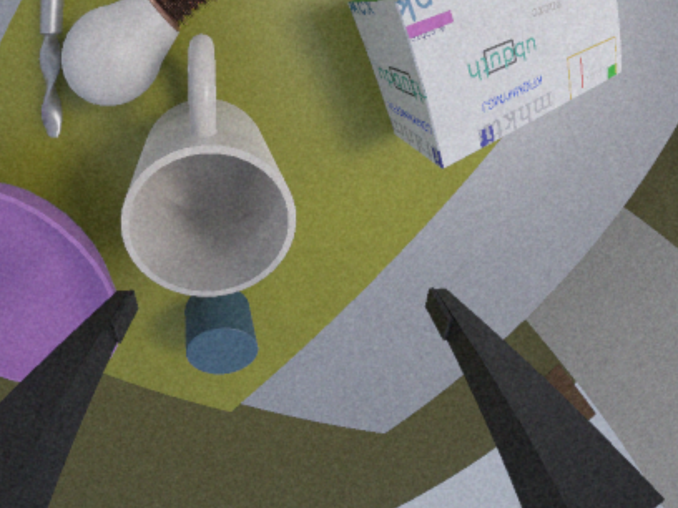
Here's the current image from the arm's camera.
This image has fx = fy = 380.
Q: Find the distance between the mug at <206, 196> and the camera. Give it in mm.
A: 206
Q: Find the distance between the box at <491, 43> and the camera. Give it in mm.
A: 153
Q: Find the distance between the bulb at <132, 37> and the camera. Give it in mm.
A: 114
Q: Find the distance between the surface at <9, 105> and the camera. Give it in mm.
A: 135
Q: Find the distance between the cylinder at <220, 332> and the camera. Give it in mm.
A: 221
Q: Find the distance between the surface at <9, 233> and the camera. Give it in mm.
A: 170
